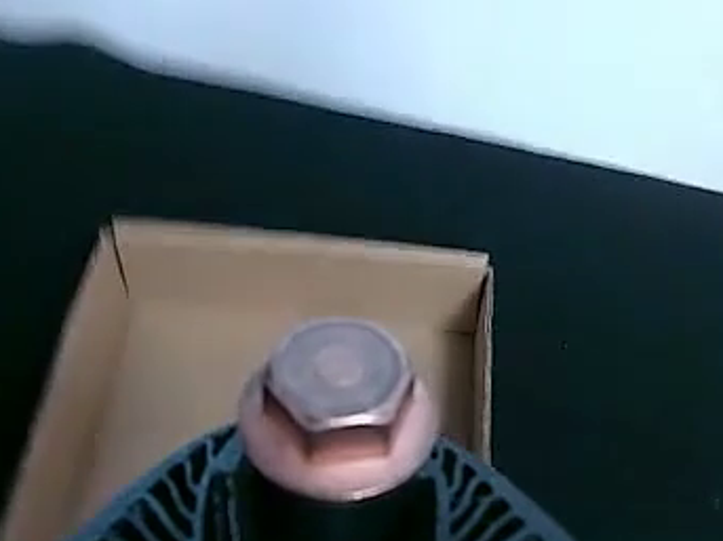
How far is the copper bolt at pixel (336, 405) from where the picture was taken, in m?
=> 0.106 m.
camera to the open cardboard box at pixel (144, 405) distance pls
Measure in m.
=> Depth: 0.370 m.
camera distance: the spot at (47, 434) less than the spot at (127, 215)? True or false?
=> True
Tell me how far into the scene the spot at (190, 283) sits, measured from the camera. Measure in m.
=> It's roughly 0.390 m from the lens.
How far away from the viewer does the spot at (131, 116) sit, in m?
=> Roughly 0.472 m from the viewpoint.
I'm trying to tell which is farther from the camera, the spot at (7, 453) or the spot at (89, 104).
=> The spot at (89, 104) is further away.
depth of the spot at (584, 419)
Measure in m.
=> About 0.376 m.
